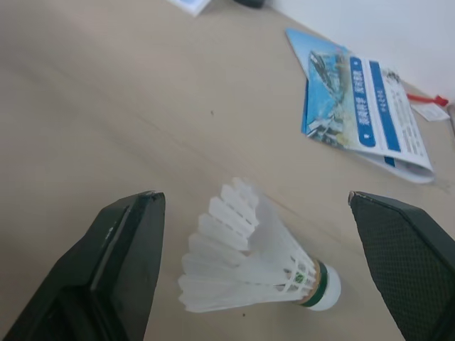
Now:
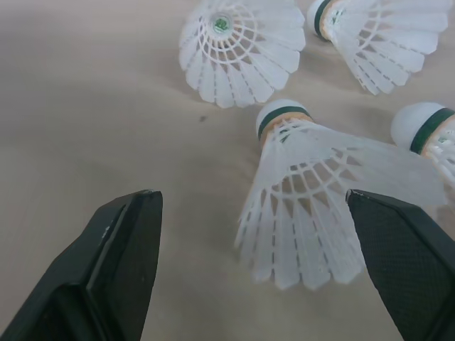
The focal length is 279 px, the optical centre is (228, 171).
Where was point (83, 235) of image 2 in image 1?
on the gripper
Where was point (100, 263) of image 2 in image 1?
on the gripper
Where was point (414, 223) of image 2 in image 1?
on the gripper
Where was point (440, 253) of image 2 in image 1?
on the gripper
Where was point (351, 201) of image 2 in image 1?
on the gripper
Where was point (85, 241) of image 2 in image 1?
on the gripper
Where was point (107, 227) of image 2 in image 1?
on the gripper
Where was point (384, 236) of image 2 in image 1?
on the gripper
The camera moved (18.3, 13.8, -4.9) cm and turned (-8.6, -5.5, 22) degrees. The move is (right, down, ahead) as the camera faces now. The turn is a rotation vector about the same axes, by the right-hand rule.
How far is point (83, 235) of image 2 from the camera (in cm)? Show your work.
In image 1: it moves with the camera, so can't triangulate
Depth ≈ 6.3 cm
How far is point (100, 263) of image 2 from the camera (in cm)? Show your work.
In image 1: it moves with the camera, so can't triangulate
Depth ≈ 5.7 cm
